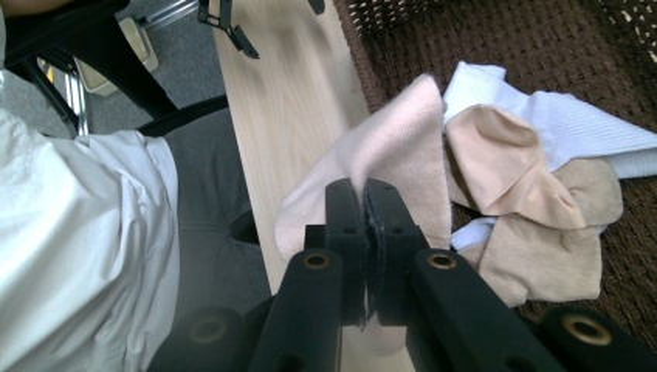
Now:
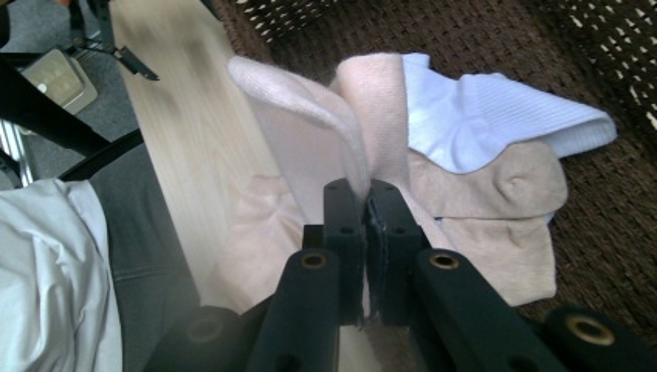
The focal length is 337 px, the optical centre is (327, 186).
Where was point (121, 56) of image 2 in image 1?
[232, 33]
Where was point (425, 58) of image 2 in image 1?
[501, 71]
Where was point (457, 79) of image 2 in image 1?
[530, 95]
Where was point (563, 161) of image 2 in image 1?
[621, 182]
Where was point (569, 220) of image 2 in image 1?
[618, 237]
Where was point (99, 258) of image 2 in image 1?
[168, 206]
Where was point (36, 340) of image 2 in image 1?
[114, 262]
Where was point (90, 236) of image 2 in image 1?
[163, 186]
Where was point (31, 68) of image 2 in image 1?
hidden
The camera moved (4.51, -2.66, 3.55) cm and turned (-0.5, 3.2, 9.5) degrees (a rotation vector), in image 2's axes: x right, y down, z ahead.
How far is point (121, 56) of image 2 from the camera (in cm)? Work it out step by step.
Same point in image 1: (232, 33)
Lens distortion: small
Without the rotation = (232, 33) rotated by (0.5, -3.2, -9.5) degrees = (186, 46)
Disparity in x = 186 − 121 = 65 px
Pixels from centre = 186 − 327 = -141 px
Depth = (focal length × move right − pixels from centre × move ahead) / disparity = (337 × 4.51 − (-141) × 3.55) / 65 = (1519.87 − (-500.55)) / 65 = 2020.42 / 65 = 31.1 cm
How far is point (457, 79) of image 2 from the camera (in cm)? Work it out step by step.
Same point in image 1: (530, 95)
Lens distortion: small
Without the rotation = (530, 95) rotated by (0.5, -3.2, -9.5) degrees = (488, 65)
Disparity in x = 488 − 457 = 31 px
Pixels from centre = 488 − 327 = 161 px
Depth = (focal length × move right − pixels from centre × move ahead) / disparity = (337 × 4.51 − 161 × 3.55) / 31 = (1519.87 − 571.55) / 31 = 948.32 / 31 = 30.6 cm
